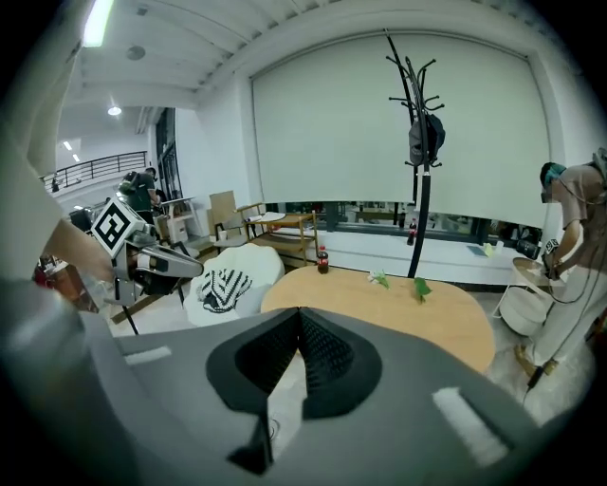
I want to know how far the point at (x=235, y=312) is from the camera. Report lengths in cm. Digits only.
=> 80.0
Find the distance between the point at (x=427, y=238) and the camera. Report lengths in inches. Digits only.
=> 45.6
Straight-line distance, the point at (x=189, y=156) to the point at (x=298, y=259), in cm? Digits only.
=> 278.8
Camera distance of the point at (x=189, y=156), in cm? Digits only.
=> 211.8
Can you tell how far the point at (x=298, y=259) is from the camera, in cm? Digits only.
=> 152.5
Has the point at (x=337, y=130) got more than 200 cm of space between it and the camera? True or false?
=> false
